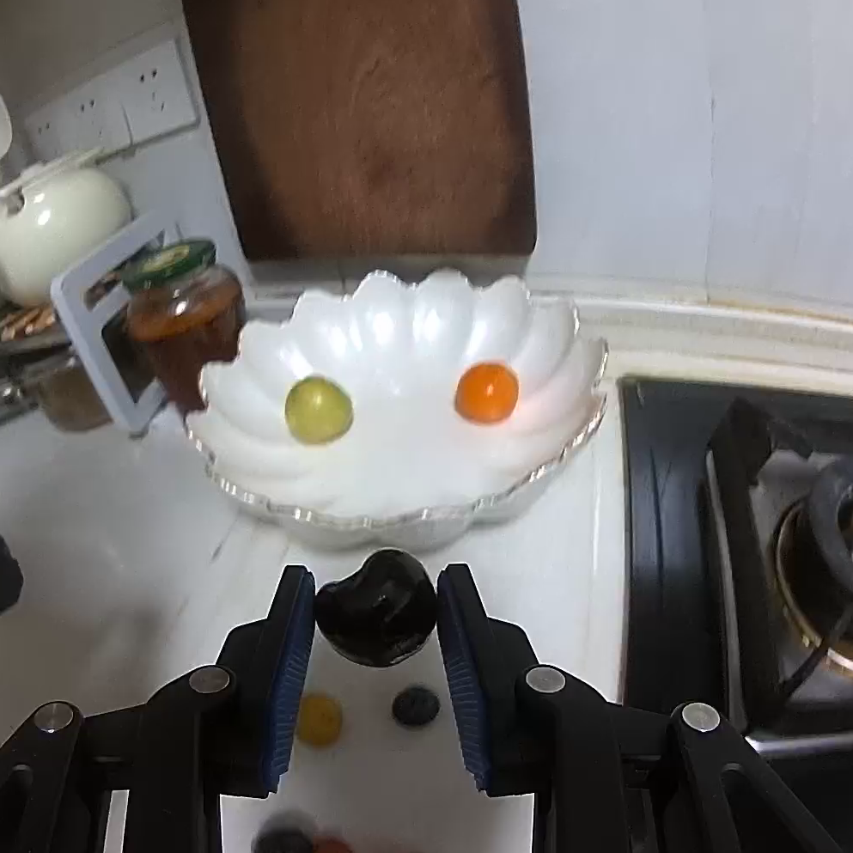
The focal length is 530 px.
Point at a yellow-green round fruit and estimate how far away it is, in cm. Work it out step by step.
Position in the image: (317, 410)
Edge pixels: (284, 411), (353, 411)
Size in pixels = 353 − 284 = 69 px
Physical size ≈ 4.8 cm
Distance from the camera = focal length × physical size ÷ size in pixels = 530 × 4.8 ÷ 69 = 36.9 cm
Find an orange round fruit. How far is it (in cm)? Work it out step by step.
Position in the image: (487, 392)
Edge pixels: (455, 393), (519, 393)
Size in pixels = 519 − 455 = 64 px
Physical size ≈ 4.5 cm
Distance from the camera = focal length × physical size ÷ size in pixels = 530 × 4.5 ÷ 64 = 37.3 cm
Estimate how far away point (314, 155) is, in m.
0.382
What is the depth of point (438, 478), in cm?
33.9
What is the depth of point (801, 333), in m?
0.348
